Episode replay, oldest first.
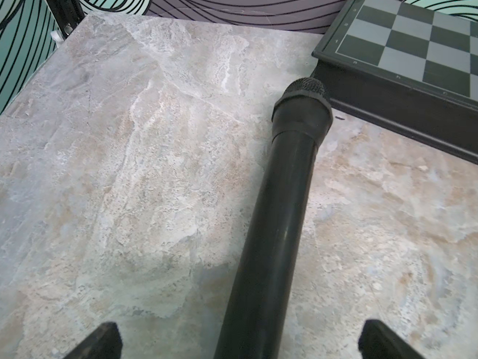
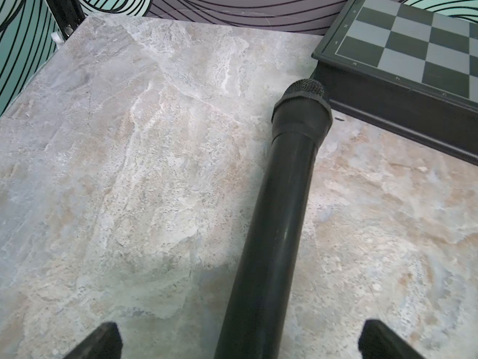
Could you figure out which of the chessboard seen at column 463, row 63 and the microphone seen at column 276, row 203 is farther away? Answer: The chessboard
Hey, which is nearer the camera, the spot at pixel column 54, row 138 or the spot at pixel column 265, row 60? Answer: The spot at pixel column 54, row 138
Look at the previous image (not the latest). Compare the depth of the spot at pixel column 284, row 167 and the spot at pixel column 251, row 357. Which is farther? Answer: The spot at pixel column 284, row 167
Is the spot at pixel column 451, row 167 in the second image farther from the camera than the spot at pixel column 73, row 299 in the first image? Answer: Yes
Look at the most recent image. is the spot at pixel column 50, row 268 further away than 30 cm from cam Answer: No
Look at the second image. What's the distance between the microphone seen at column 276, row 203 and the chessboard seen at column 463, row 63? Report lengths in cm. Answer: 24.9 cm
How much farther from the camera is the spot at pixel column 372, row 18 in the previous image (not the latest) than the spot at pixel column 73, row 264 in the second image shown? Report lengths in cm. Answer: 12.0 cm
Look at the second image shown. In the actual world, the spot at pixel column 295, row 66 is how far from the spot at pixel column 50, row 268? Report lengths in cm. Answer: 30.0 cm
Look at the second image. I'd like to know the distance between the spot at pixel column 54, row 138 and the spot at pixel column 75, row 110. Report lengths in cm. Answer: 3.7 cm
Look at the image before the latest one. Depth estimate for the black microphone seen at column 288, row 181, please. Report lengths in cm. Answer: 16.4 cm
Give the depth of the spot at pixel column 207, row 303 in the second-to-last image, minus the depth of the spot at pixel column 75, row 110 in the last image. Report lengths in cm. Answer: -9.6 cm
